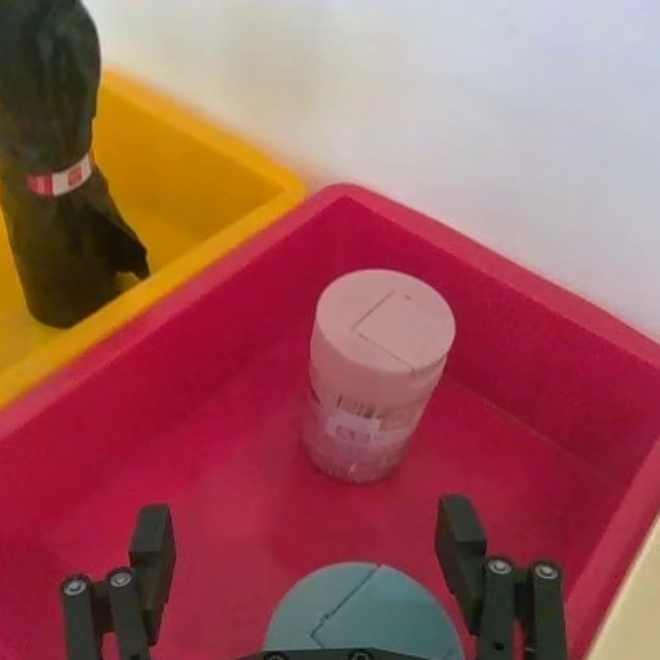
The red bin is how far from the camera? A rough figure will do.
From where the picture was taken, the red bin is about 271 millimeters away.
The pink jar is how far from the camera? A rough figure will do.
From where the picture was taken, the pink jar is about 211 millimeters away.
Can you estimate how wide the pink jar actually is? A rough figure will do.
For the pink jar, the width is 46 millimeters.
